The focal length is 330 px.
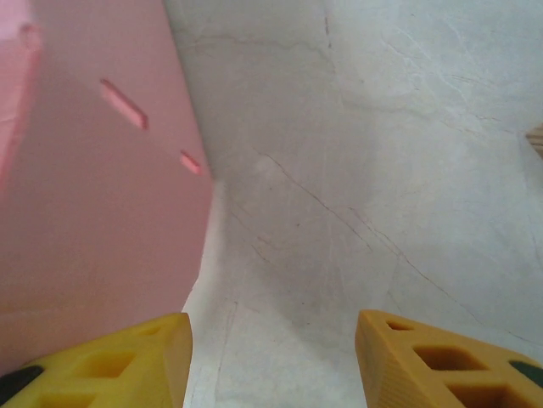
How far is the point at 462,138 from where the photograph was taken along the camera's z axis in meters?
0.151

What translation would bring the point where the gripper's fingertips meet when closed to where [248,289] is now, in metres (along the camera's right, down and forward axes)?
(-0.010, 0.003, 0.059)

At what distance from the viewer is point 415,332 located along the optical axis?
7.5cm

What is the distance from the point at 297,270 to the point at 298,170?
47 millimetres

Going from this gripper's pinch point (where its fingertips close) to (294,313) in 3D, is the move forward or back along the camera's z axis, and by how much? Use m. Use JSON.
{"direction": "forward", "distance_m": 0.055}

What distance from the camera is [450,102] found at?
0.507 feet

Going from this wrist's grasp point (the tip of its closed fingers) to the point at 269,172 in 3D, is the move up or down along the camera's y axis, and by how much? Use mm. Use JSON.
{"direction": "up", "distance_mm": 51}

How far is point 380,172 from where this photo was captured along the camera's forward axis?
0.153m

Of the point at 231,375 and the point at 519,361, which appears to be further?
the point at 231,375

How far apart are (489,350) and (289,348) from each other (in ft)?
0.303

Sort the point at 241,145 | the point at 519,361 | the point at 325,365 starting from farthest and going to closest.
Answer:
the point at 241,145, the point at 325,365, the point at 519,361

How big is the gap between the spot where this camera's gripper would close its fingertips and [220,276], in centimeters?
6.6

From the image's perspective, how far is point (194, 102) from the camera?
170 millimetres

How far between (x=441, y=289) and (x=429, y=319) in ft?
0.045

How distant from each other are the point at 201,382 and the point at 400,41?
7.33 inches

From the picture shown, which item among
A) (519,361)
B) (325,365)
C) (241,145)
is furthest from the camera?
(241,145)

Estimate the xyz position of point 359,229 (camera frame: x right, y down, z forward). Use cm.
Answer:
(4.1, 1.1, 15.0)

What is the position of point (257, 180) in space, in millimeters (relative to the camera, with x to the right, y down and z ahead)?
(-5, -12, 160)

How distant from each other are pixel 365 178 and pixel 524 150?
0.071 meters

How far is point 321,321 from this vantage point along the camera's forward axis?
0.146 meters

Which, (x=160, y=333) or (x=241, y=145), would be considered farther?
(x=241, y=145)

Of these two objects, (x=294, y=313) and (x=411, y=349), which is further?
(x=294, y=313)

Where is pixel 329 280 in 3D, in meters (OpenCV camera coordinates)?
(0.028, 0.034, 0.148)

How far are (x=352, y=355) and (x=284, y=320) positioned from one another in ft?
0.106

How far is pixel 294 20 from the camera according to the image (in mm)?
171

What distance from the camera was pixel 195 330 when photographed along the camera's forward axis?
152mm

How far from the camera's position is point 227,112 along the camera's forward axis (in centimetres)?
16.7
